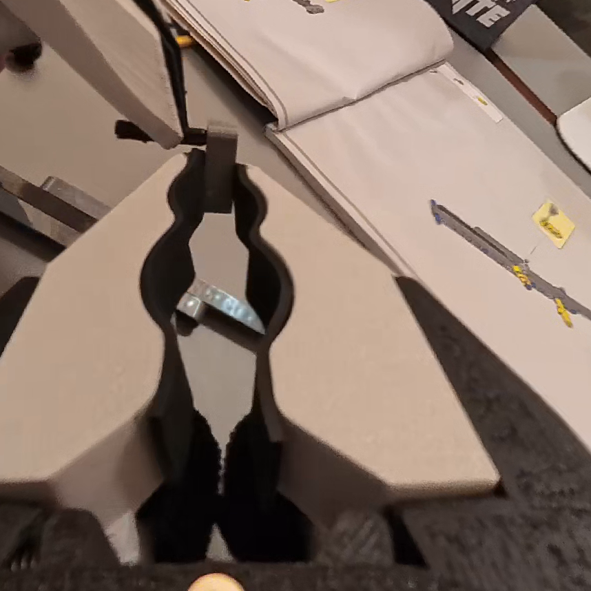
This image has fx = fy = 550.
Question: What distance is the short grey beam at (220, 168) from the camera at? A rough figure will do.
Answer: About 137 mm

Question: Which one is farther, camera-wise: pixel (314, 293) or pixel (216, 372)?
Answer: Pixel (216, 372)

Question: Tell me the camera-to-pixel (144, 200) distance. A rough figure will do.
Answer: About 110 mm

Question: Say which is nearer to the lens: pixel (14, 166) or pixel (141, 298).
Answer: Pixel (141, 298)

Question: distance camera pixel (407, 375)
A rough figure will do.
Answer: About 82 mm

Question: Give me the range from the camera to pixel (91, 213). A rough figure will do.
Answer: About 185 mm

